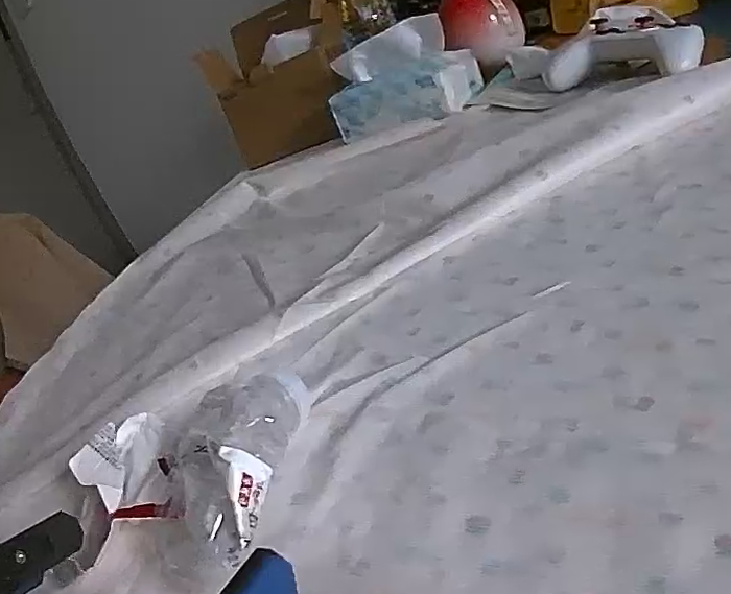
| pixel column 375, row 391 depth | 31 centimeters. |
| which nearer pixel column 138, row 43 or pixel column 526, row 520 | Pixel column 526, row 520. |
| distance camera to pixel column 32, row 322 | 75 centimeters. |
| direct distance pixel column 553, row 488–pixel column 138, row 43 | 159 centimeters. |
| pixel column 410, row 379 or pixel column 569, row 491 in front | Pixel column 569, row 491. |
| pixel column 553, row 488 z distance from camera | 21 centimeters. |
| distance between pixel column 526, row 520 and pixel column 375, row 391 | 12 centimeters. |
